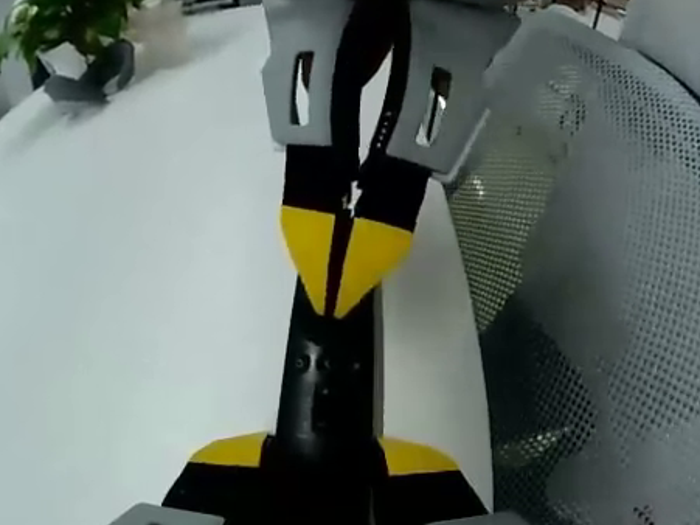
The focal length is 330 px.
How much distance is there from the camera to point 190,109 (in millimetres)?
308

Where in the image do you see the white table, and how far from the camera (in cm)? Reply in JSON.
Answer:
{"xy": [93, 308], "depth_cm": 14.9}

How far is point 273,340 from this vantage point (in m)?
0.15

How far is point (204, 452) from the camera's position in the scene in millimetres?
79

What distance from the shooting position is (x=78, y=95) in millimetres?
301

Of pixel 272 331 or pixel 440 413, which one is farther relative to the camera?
pixel 272 331

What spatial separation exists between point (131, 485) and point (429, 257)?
196mm

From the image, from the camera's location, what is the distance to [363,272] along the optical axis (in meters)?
0.12

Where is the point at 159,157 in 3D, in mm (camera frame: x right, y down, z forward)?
(-167, -95, 245)

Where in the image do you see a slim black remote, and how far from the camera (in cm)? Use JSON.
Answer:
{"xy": [325, 372], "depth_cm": 13.1}

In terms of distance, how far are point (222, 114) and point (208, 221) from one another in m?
0.17

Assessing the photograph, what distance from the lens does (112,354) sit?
0.13m

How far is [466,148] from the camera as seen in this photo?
0.10 metres

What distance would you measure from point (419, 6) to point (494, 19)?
0.03 m

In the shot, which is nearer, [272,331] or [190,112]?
[272,331]

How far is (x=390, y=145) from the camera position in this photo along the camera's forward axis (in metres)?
0.11

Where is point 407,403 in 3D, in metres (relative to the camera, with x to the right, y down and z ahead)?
(0.026, 0.061, 0.134)

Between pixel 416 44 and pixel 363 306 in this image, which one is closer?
pixel 416 44

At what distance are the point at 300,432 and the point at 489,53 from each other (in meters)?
0.15

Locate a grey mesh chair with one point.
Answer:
(652, 263)

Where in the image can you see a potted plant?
[79,14]
